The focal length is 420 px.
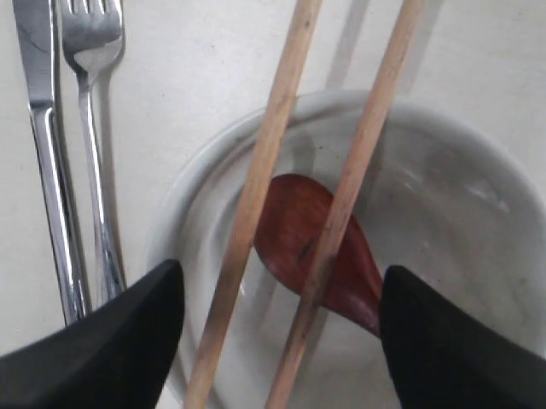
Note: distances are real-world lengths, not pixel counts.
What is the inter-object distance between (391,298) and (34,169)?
0.531 ft

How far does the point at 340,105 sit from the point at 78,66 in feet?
0.383

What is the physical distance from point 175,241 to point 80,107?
0.082m

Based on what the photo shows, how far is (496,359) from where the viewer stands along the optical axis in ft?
0.235

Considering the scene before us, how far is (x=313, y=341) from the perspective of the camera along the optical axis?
0.603 feet

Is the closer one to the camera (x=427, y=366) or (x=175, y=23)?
(x=427, y=366)

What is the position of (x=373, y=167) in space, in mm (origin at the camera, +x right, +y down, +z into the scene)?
(40, -8, 167)

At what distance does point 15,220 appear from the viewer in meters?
0.194

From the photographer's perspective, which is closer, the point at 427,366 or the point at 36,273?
the point at 427,366

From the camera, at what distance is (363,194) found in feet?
0.560

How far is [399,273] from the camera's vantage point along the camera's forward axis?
11.0 cm

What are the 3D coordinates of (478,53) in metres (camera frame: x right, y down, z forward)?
(0.079, -0.052, 0.163)

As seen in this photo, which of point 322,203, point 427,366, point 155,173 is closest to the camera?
point 427,366

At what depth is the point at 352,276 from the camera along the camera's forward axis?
0.464ft

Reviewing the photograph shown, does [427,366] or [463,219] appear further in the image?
[463,219]

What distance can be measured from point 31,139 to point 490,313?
0.196m

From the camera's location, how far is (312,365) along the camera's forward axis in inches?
7.18

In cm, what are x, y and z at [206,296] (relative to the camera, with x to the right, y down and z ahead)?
(-2.7, 4.5, 17.2)

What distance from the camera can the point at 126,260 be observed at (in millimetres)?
193

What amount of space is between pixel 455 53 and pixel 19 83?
0.180m

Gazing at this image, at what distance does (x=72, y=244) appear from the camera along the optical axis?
0.632 ft

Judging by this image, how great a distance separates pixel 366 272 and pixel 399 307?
0.126ft

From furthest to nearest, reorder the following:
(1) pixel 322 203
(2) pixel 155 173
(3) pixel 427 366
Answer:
(2) pixel 155 173, (1) pixel 322 203, (3) pixel 427 366
